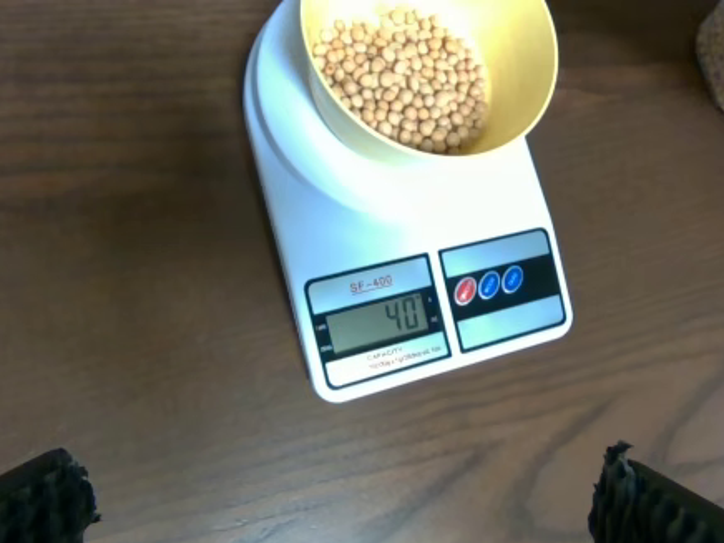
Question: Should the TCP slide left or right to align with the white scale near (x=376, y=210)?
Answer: Right.

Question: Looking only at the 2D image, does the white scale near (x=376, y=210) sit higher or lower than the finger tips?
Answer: Higher.

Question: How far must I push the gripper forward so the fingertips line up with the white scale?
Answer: 7 in.

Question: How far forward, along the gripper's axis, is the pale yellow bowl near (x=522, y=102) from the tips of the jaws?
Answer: 8 in.

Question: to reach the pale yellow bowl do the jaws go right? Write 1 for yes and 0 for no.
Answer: 1

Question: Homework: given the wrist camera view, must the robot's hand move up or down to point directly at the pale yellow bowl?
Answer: Up.

